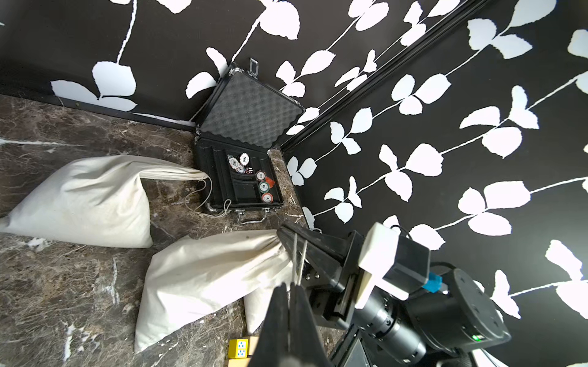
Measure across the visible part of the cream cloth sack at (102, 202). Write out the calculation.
Physical span ≈ 13.6 cm
Edges: (99, 245), (107, 156)
Apparent span = √((107 - 99)² + (245 - 156)²) = 89 px
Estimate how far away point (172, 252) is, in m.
0.342
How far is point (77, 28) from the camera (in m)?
0.337
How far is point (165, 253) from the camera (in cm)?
34.3
